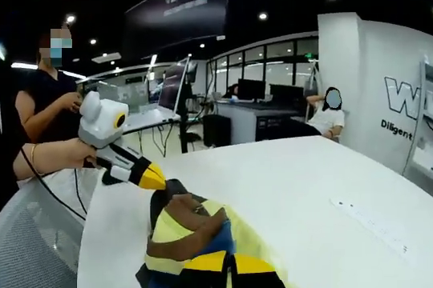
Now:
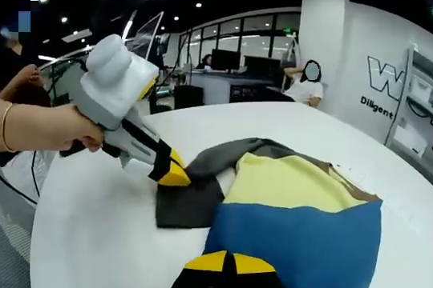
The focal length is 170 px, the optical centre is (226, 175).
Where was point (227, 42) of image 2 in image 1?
[252, 69]
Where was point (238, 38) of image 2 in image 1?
[262, 64]
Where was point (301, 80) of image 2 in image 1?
[323, 108]
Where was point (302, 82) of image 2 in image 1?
[324, 110]
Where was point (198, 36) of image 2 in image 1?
[224, 63]
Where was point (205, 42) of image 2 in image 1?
[231, 69]
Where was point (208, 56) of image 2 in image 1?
[235, 85]
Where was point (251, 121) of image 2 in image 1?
[271, 162]
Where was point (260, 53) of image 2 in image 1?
[284, 80]
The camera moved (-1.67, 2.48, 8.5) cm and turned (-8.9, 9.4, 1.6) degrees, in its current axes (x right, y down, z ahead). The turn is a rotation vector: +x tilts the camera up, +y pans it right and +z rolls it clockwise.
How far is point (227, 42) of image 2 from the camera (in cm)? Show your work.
In image 1: (252, 69)
Lens distortion: too large to triangulate
Estimated depth ≈ 350.4 cm
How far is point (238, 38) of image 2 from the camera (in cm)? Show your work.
In image 1: (262, 64)
Lens distortion: too large to triangulate
Estimated depth ≈ 319.5 cm
